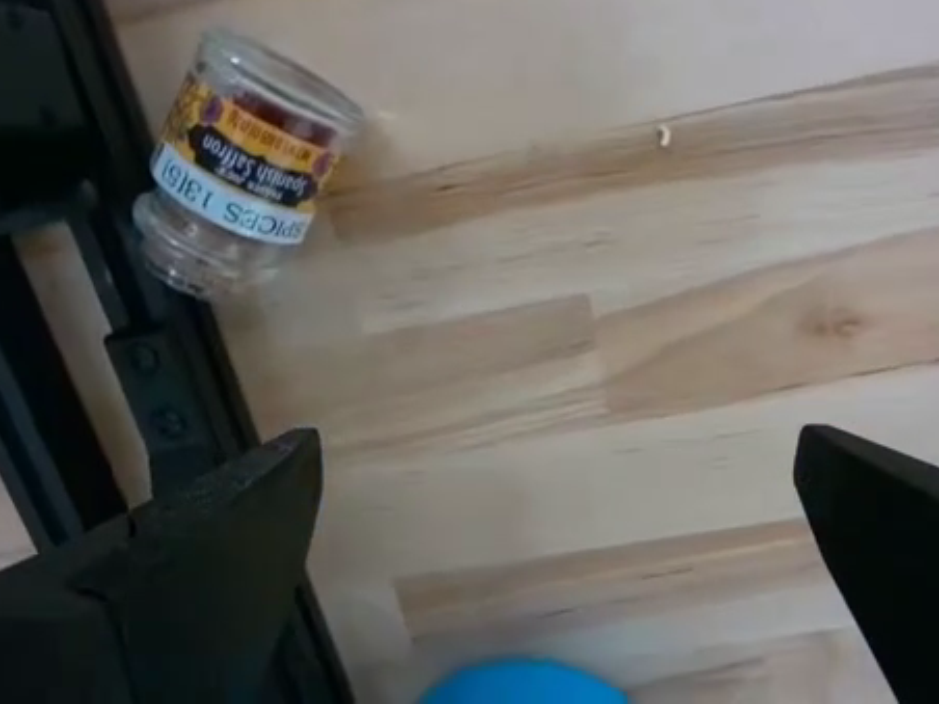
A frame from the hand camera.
What is the two-direction offset between the gripper axis and the small spice jar at pixel [260, 125]? Measure in cm.
left: 6.4 cm, up: 4.9 cm
Robot self-check: advance 10 cm in gripper direction; still short of the small spice jar at pixel [260, 125]? Write 1 for yes and 0 for no.
0
